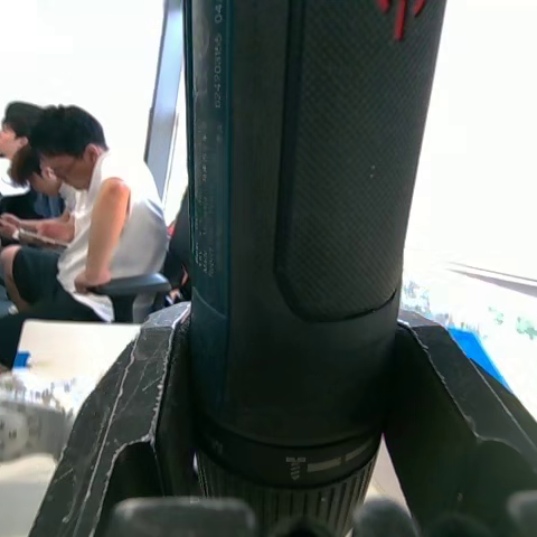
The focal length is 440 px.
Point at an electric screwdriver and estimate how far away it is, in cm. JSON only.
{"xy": [308, 120], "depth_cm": 5.4}
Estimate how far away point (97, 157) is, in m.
1.300
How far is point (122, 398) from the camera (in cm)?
6.2
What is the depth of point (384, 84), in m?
0.055
